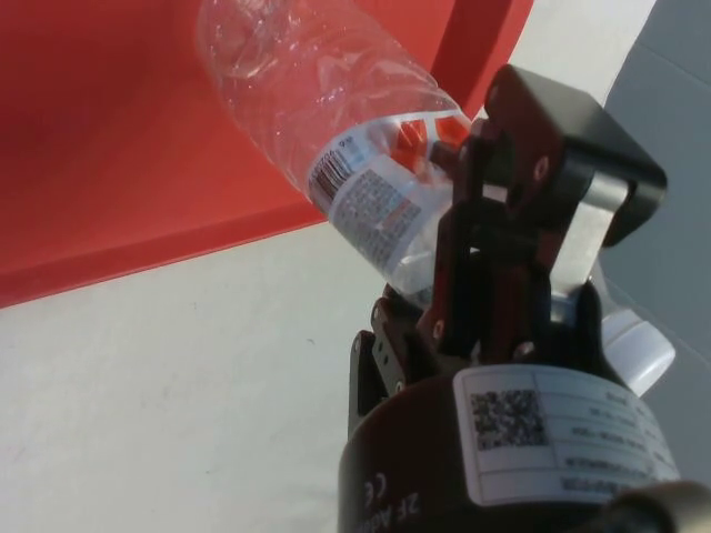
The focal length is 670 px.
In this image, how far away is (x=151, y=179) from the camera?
33.6 cm

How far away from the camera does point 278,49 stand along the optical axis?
25.1 centimetres

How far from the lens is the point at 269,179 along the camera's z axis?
38.9cm

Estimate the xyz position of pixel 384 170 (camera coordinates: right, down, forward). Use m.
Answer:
(0.009, -0.034, 0.212)

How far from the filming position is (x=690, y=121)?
4.058 feet

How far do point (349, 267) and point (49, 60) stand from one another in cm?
28.6

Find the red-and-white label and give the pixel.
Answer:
(383, 189)

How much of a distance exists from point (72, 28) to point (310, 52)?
0.095 metres

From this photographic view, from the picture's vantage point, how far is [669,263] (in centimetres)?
137.2

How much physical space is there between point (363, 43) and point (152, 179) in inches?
5.67

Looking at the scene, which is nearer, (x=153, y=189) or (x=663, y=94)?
(x=153, y=189)

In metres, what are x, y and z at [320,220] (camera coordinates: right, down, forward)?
(-0.024, -0.037, 0.433)

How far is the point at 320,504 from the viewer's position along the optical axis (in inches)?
34.19

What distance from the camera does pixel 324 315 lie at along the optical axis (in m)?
0.543

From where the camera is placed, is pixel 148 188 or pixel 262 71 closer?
pixel 262 71

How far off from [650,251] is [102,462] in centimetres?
121.0

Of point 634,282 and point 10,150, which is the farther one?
point 634,282

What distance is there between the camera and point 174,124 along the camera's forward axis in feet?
1.058
